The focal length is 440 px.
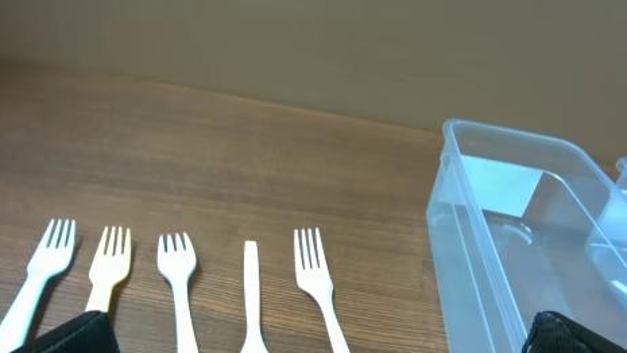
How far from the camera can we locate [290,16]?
1.857 feet

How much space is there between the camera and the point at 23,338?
263mm

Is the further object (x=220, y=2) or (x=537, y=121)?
(x=537, y=121)

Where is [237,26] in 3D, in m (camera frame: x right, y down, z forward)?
(-0.099, -0.198, 0.580)

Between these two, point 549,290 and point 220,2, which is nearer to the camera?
point 549,290

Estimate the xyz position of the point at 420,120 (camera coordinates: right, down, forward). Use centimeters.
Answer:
(15.3, -8.0, 62.4)

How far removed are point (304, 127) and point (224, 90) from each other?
14.2 centimetres

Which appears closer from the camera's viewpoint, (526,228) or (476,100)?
(526,228)

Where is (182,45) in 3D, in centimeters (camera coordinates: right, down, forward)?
(-17.8, -17.9, 60.2)

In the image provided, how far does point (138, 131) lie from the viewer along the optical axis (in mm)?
500

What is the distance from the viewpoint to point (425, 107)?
0.61m

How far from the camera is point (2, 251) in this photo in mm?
323

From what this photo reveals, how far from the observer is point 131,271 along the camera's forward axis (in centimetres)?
32.4

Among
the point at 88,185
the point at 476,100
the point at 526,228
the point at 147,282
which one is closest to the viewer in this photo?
the point at 147,282

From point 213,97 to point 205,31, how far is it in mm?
88

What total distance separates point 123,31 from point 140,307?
17.30 inches

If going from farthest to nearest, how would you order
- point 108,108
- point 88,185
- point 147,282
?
point 108,108 > point 88,185 > point 147,282

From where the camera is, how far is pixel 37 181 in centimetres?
39.8

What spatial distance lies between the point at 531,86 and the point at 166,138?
47.4 centimetres

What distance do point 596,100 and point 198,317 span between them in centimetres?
57.8

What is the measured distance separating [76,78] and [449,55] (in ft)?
1.64

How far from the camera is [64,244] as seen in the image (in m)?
0.33

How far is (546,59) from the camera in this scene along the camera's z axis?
55.9 centimetres
